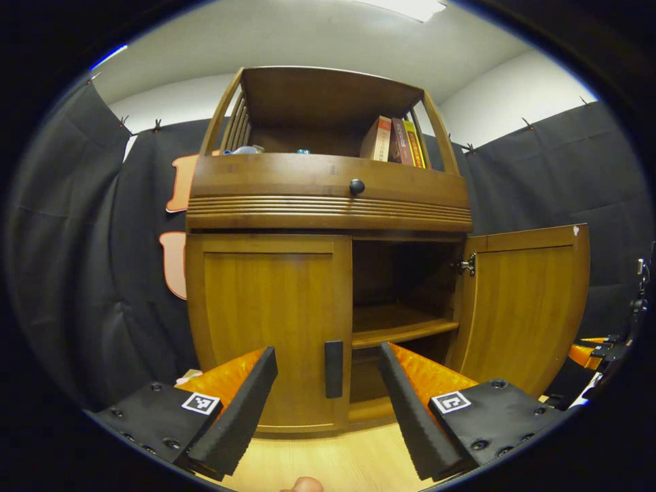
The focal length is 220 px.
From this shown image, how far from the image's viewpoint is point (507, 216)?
80.9 centimetres

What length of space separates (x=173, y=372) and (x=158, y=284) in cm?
51.1

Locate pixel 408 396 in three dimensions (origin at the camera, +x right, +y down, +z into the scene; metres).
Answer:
(0.039, 0.082, 0.076)

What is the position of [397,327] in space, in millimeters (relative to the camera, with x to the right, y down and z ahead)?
(154, 204, 435)

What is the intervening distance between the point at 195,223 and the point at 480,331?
58.1 cm

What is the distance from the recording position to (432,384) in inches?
3.22

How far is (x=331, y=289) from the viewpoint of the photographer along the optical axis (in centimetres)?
34.7

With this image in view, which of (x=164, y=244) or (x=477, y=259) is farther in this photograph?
(x=164, y=244)

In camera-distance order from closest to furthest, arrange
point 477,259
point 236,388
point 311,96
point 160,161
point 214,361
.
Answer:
1. point 236,388
2. point 214,361
3. point 477,259
4. point 311,96
5. point 160,161

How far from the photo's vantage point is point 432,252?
1.785 feet

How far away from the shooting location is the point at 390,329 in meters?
0.427

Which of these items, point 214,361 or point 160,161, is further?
point 160,161

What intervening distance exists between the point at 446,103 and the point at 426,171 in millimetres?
1979

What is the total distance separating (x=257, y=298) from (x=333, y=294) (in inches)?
4.90

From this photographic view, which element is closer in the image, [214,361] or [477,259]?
[214,361]

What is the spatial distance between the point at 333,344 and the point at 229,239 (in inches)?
10.11

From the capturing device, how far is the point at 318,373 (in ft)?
1.098

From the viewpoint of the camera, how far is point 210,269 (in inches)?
12.29

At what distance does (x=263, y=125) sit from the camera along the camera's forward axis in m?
0.706

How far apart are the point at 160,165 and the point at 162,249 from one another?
1.531 feet

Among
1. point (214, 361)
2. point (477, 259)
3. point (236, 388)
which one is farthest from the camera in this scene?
point (477, 259)

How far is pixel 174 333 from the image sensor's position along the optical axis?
718 mm

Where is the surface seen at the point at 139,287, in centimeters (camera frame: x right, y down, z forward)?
(-80.4, 19.8, 65.6)
